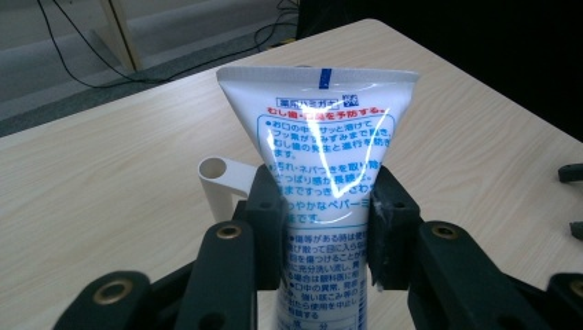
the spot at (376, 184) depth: 9.0 cm.
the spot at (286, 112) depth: 8.8 cm.
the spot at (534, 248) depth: 31.4 cm.
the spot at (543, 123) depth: 44.3 cm.
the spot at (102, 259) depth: 26.6 cm.
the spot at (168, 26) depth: 162.0 cm.
